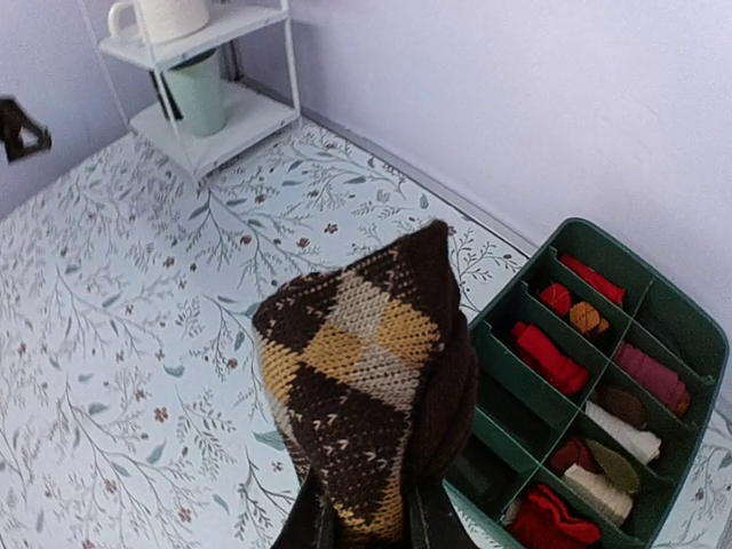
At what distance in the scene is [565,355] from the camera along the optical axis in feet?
1.079

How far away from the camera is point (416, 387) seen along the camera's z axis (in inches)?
3.29

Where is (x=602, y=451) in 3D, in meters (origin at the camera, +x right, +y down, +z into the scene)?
(0.188, 0.143, 0.251)

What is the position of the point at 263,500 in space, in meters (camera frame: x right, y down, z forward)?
(-0.091, 0.200, 0.294)

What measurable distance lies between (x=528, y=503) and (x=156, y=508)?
12.79 inches

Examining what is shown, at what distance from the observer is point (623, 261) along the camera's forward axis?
0.354 m

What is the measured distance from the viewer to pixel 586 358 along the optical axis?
12.36 inches

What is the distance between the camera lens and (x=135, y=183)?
0.550m

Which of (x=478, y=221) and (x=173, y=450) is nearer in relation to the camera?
(x=173, y=450)

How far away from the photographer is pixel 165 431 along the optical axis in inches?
12.82

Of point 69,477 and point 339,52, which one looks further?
point 339,52

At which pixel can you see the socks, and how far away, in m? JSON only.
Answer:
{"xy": [360, 366], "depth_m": 0.085}

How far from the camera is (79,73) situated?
0.529m

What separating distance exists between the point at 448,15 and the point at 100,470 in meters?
0.613

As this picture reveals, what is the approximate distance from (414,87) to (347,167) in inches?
5.97

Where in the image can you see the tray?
(500,332)

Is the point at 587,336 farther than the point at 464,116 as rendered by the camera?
No

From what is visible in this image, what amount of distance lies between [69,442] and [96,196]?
40.8 centimetres

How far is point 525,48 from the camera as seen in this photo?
331 millimetres
